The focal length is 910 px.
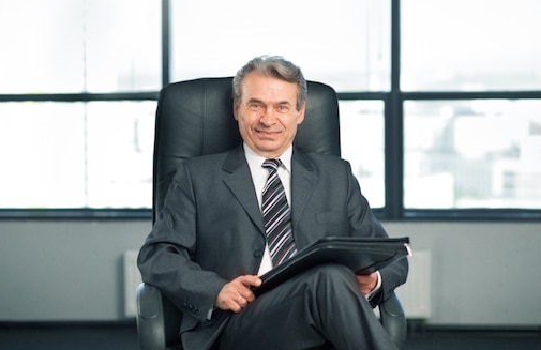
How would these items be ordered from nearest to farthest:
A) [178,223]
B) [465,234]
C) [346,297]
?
[346,297]
[178,223]
[465,234]

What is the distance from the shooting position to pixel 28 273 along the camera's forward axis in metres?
4.41

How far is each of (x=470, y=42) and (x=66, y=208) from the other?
214cm

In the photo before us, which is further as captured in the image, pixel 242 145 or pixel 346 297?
pixel 242 145

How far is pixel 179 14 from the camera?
4456 millimetres

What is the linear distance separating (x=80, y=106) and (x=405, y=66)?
160 centimetres

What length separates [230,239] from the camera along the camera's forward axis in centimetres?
252

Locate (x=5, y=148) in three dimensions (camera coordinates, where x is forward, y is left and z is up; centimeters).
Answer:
(448, 131, 13)

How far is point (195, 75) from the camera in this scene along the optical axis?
4466mm

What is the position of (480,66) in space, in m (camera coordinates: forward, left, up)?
(4.40, -1.01, 0.52)

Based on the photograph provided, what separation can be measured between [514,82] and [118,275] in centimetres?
213

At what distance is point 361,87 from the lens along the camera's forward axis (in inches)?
174

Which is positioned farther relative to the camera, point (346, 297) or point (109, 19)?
point (109, 19)

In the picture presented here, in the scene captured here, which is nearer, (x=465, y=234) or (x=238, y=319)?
(x=238, y=319)

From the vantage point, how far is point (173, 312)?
95.6 inches

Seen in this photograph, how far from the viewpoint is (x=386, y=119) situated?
173 inches

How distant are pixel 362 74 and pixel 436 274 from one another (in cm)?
103

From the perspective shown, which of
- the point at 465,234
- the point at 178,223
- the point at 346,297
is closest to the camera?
the point at 346,297

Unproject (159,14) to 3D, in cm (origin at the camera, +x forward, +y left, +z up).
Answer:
(447, 55, 79)

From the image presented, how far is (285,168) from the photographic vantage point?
270 cm

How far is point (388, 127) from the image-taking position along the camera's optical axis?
14.4 ft

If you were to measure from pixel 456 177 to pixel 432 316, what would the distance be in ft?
2.23

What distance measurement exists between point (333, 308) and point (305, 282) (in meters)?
0.10
